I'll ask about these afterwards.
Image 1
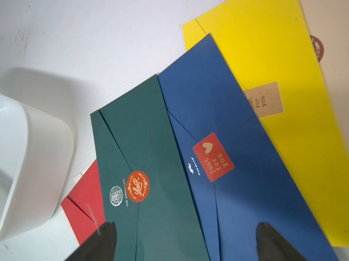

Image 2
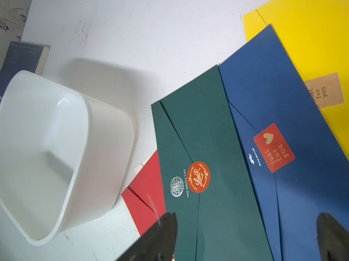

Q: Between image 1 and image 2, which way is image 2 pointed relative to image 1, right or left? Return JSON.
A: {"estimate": "left"}
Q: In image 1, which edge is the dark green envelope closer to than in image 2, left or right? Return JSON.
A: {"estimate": "left"}
